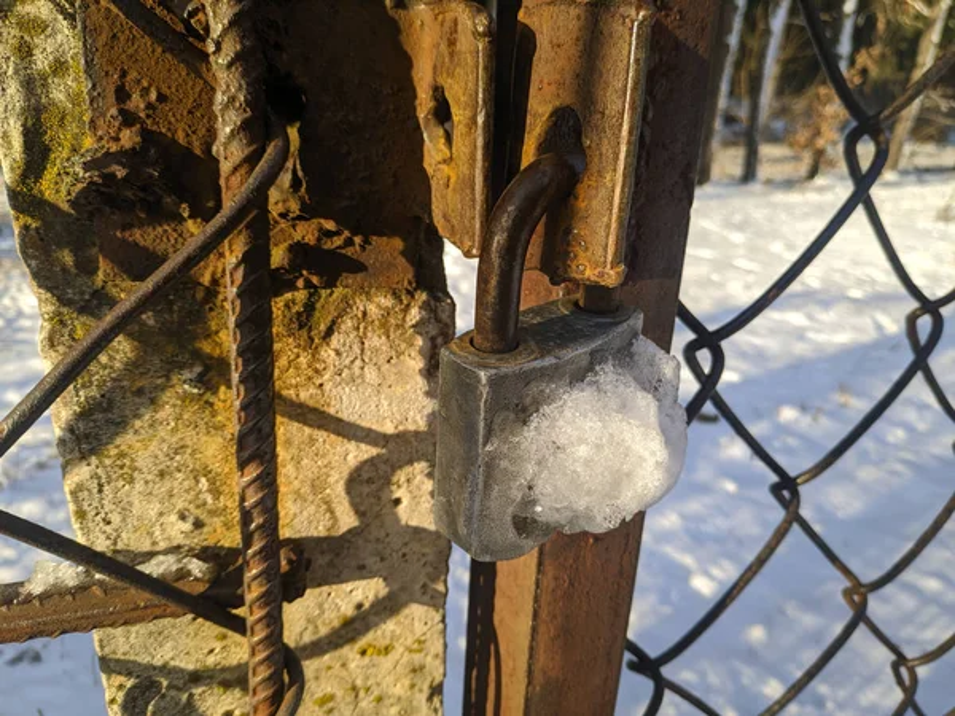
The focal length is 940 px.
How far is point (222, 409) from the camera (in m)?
0.24
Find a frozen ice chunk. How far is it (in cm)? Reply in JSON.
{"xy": [597, 446], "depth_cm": 20.5}
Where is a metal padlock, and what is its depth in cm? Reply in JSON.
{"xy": [511, 374], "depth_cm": 18.4}
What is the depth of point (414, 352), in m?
0.25
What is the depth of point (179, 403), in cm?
23.3
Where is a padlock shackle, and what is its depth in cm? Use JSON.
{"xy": [516, 245], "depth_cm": 18.1}
